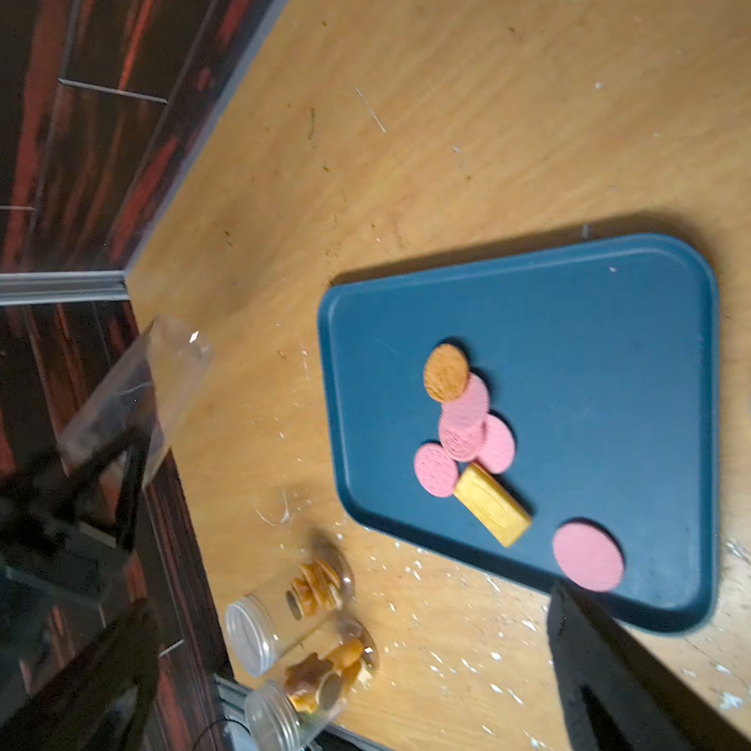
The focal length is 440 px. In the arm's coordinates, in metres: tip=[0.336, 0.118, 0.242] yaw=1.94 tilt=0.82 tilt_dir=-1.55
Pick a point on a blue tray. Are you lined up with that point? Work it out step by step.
Blue tray: at (586, 327)
Where the gripper would land if lowered vertically: (632, 404)
Gap right in the image ≈ -0.029 m
Gap up in the image ≈ 0.039 m
Image right, in the arm's axes = (cos(yaw), sin(yaw)) = (cos(1.94), sin(1.94)) = (-0.361, 0.933)
Image up, in the arm's axes = (-sin(yaw), cos(yaw)) = (-0.933, -0.361)
Move = gap right × image right + gap up × image up = -0.029 × (-0.361, 0.933) + 0.039 × (-0.933, -0.361) = (-0.026, -0.041) m
New position = tip + move = (0.336, 0.118) + (-0.026, -0.041) = (0.310, 0.077) m
Distance to move = √((-0.026)² + (-0.041)²) = 0.049 m
Lined up (within 0.02 m)? 0.049 ≥ 0.02, so no
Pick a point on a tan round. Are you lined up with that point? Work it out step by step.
Tan round: at (448, 362)
Where the gripper would land if lowered vertically: (632, 404)
Gap right in the image ≈ -0.121 m
Gap up in the image ≈ 0.007 m
Image right, in the arm's axes = (cos(yaw), sin(yaw)) = (cos(1.94), sin(1.94)) = (-0.361, 0.933)
Image up, in the arm's axes = (-sin(yaw), cos(yaw)) = (-0.933, -0.361)
Move = gap right × image right + gap up × image up = -0.121 × (-0.361, 0.933) + 0.007 × (-0.933, -0.361) = (0.037, -0.115) m
New position = tip + move = (0.336, 0.118) + (0.037, -0.115) = (0.373, 0.003) m
Distance to move = √(0.037² + (-0.115)²) = 0.121 m
Lined up (within 0.02 m)? 0.121 ≥ 0.02, so no
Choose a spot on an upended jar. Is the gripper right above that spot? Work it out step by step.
Upended jar: at (279, 613)
Where the gripper would land if lowered vertically: (632, 404)
Gap right in the image ≈ -0.251 m
Gap up in the image ≈ -0.235 m
Image right, in the arm's axes = (cos(yaw), sin(yaw)) = (cos(1.94), sin(1.94)) = (-0.361, 0.933)
Image up, in the arm's axes = (-sin(yaw), cos(yaw)) = (-0.933, -0.361)
Move = gap right × image right + gap up × image up = -0.251 × (-0.361, 0.933) + (-0.235) × (-0.933, -0.361) = (0.310, -0.149) m
New position = tip + move = (0.336, 0.118) + (0.310, -0.149) = (0.646, -0.031) m
Distance to move = √(0.310² + (-0.149)²) = 0.344 m
Lined up (within 0.02 m)? 0.344 ≥ 0.02, so no
